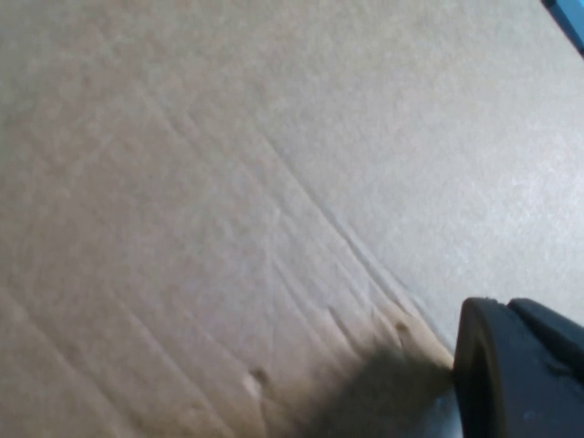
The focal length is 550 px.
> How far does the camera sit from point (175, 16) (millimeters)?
Close to 101 millimeters.
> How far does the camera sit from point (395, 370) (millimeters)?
Close to 103 millimeters.
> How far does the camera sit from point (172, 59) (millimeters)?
Close to 98 millimeters.
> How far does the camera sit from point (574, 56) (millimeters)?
Close to 188 millimeters.
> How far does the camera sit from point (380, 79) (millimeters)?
Close to 128 millimeters.
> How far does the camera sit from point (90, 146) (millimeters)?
Close to 85 millimeters.
